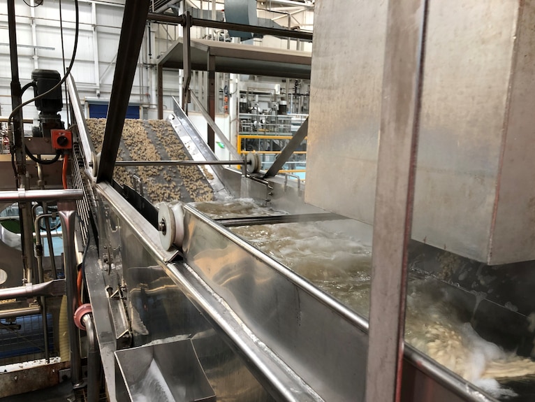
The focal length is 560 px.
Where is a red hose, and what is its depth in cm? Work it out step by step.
Position in the image: (65, 169)
Opposite edges: (64, 188), (66, 154)
Apparent size = √((66 − 64)² + (188 − 154)²) = 34 px
Physical size ≈ 19.7 cm
Depth = focal length × physical size ÷ apparent size = 560 × 19.7 ÷ 34 = 324.5 cm
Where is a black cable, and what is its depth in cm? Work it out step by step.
Position in the image: (42, 161)
Opposite edges: (27, 155), (58, 159)
Apparent size = √((58 − 27)² + (159 − 155)²) = 31 px
Physical size ≈ 17.3 cm
Depth = focal length × physical size ÷ apparent size = 560 × 17.3 ÷ 31 = 312.5 cm
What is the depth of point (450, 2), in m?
1.182
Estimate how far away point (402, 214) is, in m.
1.059
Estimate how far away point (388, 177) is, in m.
1.066
